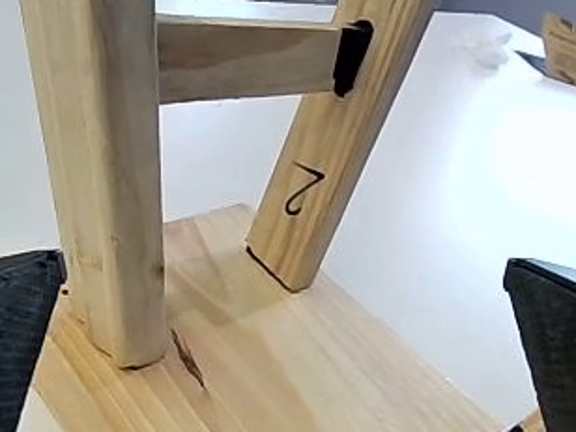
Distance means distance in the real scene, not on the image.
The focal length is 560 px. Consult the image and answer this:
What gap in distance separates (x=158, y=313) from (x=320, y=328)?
3.57 inches

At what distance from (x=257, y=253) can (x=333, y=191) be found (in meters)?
0.060

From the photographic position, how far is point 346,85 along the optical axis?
238 millimetres

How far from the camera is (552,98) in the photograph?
86.4cm

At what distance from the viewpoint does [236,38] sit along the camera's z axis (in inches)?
7.68

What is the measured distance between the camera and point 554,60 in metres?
0.968

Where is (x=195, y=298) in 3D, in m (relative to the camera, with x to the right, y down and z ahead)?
(-0.043, 0.038, 0.263)

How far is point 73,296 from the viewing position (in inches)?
8.50

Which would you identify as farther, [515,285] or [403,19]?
[403,19]

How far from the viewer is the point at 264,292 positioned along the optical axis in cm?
28.2

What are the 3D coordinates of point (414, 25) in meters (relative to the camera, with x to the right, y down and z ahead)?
(0.050, -0.075, 0.223)

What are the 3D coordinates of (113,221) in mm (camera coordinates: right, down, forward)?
(-55, 2, 179)

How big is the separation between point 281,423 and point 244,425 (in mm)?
15

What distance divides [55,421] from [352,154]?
15.6 centimetres

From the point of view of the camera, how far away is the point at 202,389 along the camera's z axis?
22.0 cm

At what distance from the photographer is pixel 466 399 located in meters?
0.264

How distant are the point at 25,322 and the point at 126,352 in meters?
0.128

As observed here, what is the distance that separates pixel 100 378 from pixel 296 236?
0.366ft

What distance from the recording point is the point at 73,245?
0.198 meters
